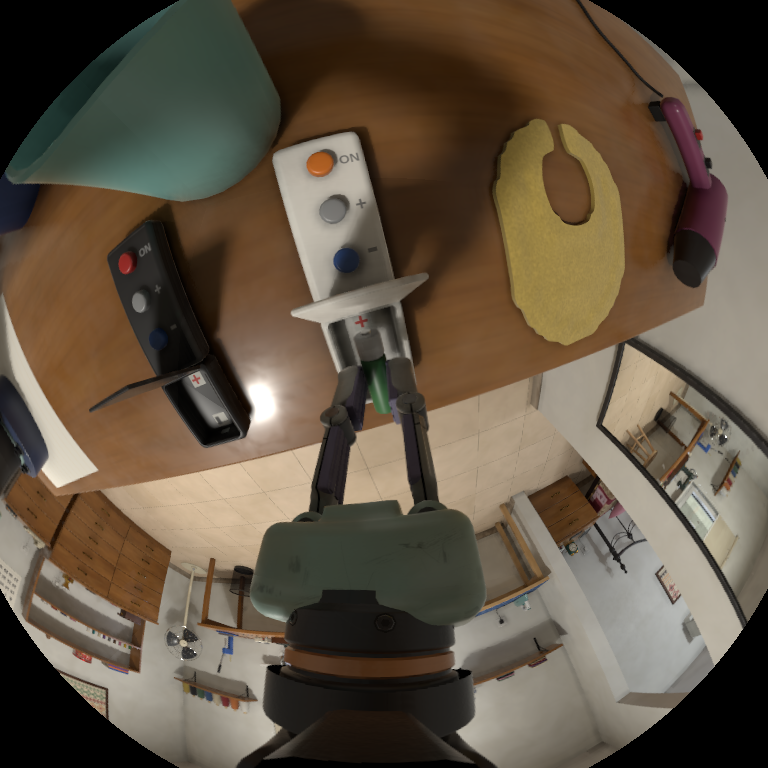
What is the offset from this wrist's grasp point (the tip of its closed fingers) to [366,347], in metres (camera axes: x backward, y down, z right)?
(0.000, -0.022, -0.005)

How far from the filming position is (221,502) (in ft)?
4.529

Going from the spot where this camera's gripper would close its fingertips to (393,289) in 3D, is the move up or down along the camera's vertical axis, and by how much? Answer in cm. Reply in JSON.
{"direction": "up", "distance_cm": 3.6}

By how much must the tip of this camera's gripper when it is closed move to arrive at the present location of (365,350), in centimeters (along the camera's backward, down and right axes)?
(-0.1, -2.0, -0.5)

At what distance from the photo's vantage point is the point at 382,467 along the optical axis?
4.638 feet

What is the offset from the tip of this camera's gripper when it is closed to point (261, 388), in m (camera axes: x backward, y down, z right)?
(-0.048, 0.000, -0.086)

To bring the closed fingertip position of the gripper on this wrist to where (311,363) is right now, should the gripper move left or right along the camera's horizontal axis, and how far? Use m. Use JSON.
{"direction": "left", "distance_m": 0.046}

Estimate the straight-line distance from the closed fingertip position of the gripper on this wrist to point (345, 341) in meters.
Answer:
0.055

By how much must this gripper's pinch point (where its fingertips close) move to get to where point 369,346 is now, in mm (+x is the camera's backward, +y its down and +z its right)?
(0, -22, -3)

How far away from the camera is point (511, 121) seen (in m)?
0.103

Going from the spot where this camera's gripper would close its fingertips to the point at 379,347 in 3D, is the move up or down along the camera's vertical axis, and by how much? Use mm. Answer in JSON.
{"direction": "up", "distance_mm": 22}

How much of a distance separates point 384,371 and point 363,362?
0.012 meters

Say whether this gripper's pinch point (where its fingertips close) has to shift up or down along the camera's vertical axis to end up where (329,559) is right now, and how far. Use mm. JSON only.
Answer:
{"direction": "down", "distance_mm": 35}

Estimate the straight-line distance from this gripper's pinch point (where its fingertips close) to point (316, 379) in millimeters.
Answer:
70

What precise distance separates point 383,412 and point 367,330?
0.049m

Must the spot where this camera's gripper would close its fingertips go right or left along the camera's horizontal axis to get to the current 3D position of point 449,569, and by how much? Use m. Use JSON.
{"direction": "right", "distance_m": 0.017}

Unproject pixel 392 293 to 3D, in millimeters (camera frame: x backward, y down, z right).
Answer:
(-96, -34, 3)

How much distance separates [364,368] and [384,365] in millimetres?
11

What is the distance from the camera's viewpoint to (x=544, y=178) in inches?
5.04

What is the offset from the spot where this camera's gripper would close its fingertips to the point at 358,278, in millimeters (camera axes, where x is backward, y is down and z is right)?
(-6, -61, -10)
